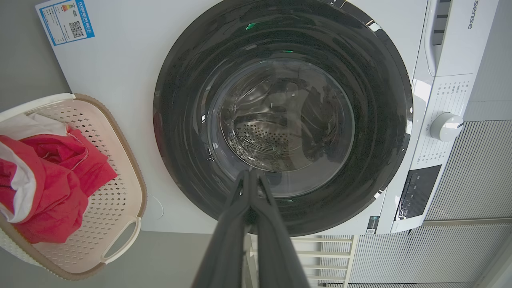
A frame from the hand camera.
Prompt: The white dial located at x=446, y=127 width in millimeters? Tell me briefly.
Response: 50 millimeters or so.

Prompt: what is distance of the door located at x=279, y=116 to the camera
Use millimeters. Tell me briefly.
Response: Around 404 millimeters.

